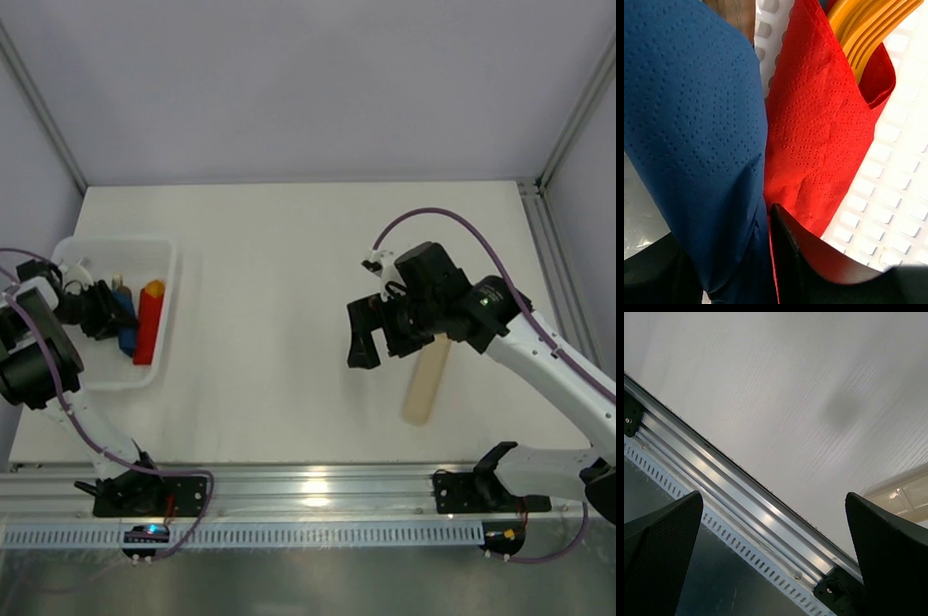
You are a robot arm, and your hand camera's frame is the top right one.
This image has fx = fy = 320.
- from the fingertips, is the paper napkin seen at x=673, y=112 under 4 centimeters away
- no
